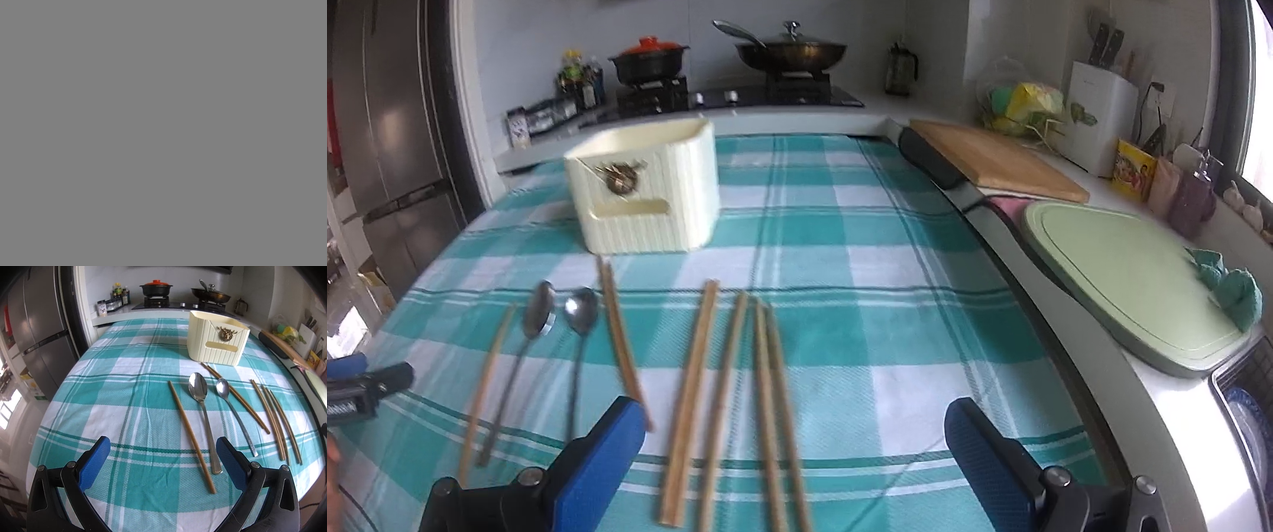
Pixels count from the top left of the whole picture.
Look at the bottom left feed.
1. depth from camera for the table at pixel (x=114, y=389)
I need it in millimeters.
Approximately 266 millimeters.
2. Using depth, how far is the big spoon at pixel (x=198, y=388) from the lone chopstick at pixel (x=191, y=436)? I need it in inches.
Roughly 4.0 inches.
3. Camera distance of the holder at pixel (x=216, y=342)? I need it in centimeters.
I'd estimate 27.8 centimeters.
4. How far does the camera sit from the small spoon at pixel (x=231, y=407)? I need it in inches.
Its depth is about 9.2 inches.
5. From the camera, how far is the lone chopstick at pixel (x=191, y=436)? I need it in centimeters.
It's roughly 19.6 centimeters from the lens.
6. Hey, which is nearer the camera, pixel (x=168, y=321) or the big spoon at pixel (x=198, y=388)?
The big spoon at pixel (x=198, y=388) is nearer.
